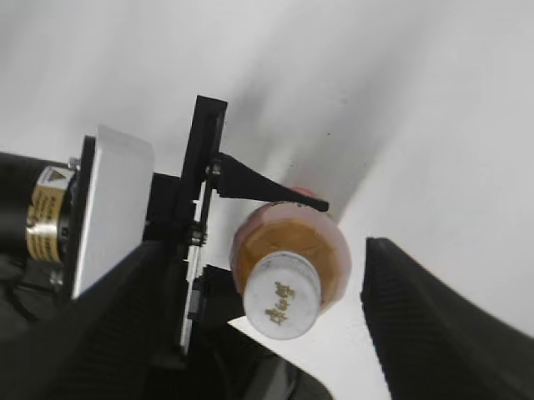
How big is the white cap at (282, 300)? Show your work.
Real span ≈ 3.4 cm
Edges: (282, 251), (282, 338)
Apparent span = 338 - 251 = 87 px
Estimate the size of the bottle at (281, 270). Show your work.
Real span ≈ 6.0 cm
Edges: (236, 286), (348, 248)
Apparent span = √((348 - 236)² + (286 - 248)²) = 118 px
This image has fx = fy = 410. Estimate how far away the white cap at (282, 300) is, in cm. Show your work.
Depth = focal length × real span / apparent span = 410 × 3.4 / 87 = 16.0 cm
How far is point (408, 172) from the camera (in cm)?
36.2
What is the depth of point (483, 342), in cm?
6.9
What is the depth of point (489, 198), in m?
0.36
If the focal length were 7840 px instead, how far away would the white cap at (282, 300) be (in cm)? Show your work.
Depth = focal length × real span / apparent span = 7840 × 3.4 / 87 = 306.4 cm
